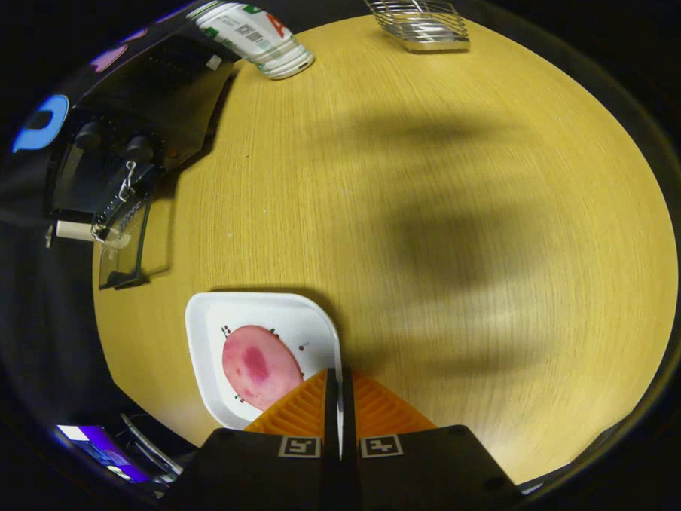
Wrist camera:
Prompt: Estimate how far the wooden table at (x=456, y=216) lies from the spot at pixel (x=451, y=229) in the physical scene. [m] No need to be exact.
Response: approx. 0.01 m

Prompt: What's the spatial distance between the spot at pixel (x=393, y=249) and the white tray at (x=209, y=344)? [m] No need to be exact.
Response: approx. 0.18 m

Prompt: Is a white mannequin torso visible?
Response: nope

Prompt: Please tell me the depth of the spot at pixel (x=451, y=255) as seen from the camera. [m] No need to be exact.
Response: approx. 0.13 m

